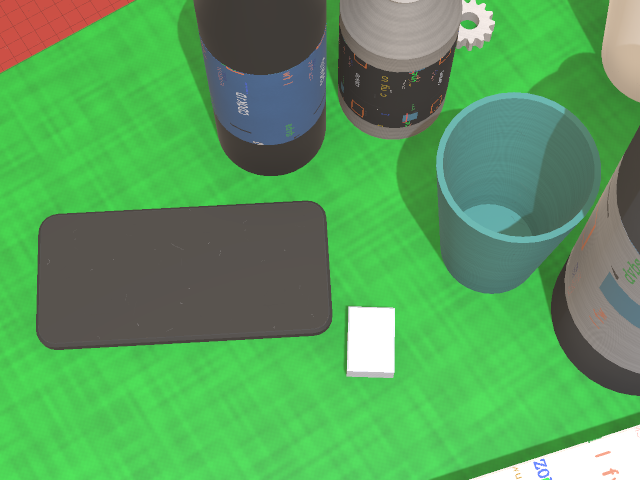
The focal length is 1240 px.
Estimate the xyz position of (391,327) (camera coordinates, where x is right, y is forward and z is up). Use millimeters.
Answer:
(36, 632, -44)

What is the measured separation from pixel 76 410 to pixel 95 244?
0.087 meters

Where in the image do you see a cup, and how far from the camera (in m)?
(511, 187), 0.645 m

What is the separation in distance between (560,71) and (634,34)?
0.074 meters

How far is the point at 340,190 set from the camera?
0.672 m

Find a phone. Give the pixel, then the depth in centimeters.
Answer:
(183, 275), 64.7 centimeters

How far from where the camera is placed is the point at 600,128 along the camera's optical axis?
0.685 metres

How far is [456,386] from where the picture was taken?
2.080ft

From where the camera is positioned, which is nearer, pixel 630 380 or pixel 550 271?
pixel 630 380

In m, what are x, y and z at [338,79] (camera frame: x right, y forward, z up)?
(0.010, 0.673, 0.087)

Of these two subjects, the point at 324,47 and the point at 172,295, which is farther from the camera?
the point at 172,295

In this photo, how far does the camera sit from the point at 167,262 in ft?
2.130

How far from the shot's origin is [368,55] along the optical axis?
60.4 centimetres

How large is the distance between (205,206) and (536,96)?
189 mm

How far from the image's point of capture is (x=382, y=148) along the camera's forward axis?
0.681 meters

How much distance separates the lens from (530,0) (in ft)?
2.342

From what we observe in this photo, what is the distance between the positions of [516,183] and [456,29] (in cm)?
8.8

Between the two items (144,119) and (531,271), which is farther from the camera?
(144,119)

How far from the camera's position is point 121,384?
0.635m
